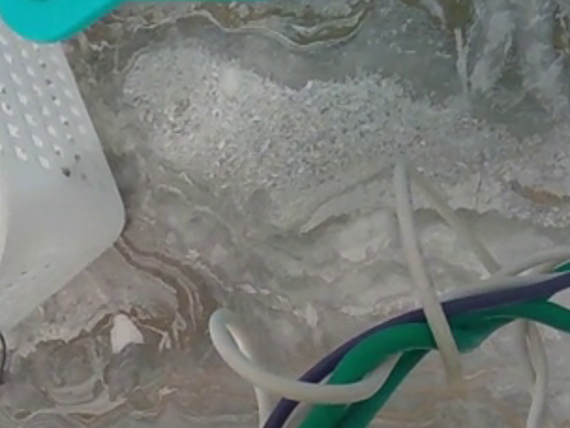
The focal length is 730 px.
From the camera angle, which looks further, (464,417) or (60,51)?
(60,51)

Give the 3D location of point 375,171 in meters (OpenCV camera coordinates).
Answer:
(0.032, -0.015, 0.276)

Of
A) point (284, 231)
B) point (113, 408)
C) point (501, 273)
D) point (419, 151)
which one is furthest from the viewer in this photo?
point (113, 408)

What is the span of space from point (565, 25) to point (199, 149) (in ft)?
0.49

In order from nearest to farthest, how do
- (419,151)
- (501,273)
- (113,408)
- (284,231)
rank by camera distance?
(501,273)
(419,151)
(284,231)
(113,408)

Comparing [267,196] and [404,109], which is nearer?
[404,109]

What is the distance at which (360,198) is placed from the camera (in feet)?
0.91

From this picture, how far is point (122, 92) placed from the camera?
35.3 cm

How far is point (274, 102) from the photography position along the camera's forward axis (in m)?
0.30

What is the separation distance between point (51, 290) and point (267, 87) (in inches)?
5.69

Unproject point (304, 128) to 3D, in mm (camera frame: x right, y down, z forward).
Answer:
(7, -33, 294)

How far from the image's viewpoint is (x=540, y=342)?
22.7 cm

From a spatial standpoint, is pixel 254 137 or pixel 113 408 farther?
pixel 113 408

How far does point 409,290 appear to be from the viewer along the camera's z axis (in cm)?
26.4

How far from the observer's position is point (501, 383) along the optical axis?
244 mm

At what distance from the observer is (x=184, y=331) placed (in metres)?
0.32

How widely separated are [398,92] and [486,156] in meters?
0.04

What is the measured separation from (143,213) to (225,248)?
0.05 meters

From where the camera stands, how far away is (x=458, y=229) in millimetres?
254

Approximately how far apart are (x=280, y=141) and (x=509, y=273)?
10.4cm

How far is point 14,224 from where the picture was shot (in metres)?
0.25

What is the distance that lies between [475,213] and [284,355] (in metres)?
0.09

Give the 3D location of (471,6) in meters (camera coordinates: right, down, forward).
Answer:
(0.061, -0.068, 0.262)
